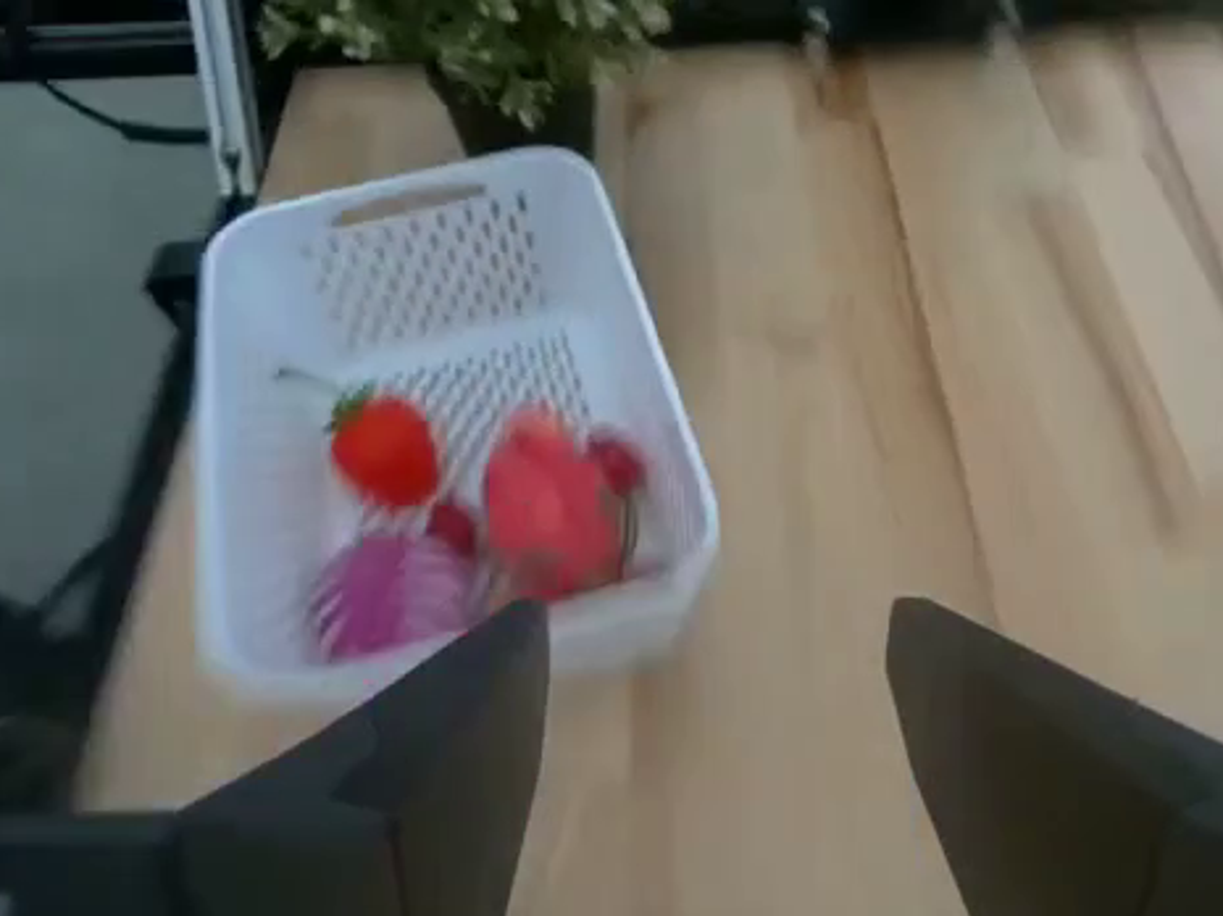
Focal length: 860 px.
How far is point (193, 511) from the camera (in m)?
0.351
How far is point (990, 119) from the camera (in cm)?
46.5
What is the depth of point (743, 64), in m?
0.498
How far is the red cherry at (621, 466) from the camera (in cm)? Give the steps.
Actual span ≈ 2.8 cm
Edge pixels: (597, 433), (637, 489)
Apparent span = √((637 - 597)² + (489 - 433)²) = 69 px
Distance from the camera = focal length × actual span / apparent span = 860 × 2.8 / 69 = 34.9 cm
